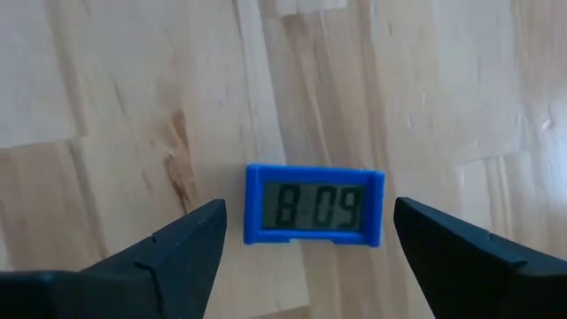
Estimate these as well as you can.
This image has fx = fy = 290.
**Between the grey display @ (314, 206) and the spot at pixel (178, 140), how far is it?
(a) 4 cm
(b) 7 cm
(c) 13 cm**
(b) 7 cm

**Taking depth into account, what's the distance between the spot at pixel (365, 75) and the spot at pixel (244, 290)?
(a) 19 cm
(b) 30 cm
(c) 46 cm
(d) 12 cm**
(d) 12 cm

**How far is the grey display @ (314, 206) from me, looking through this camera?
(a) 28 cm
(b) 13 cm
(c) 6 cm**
(b) 13 cm

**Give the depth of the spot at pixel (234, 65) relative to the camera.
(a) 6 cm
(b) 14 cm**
(b) 14 cm

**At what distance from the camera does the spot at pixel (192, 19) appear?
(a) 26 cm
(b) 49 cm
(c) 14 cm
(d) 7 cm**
(c) 14 cm

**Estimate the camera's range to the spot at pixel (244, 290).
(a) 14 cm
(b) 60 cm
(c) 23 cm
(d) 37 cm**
(a) 14 cm

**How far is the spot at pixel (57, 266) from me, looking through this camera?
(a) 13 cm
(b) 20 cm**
(a) 13 cm

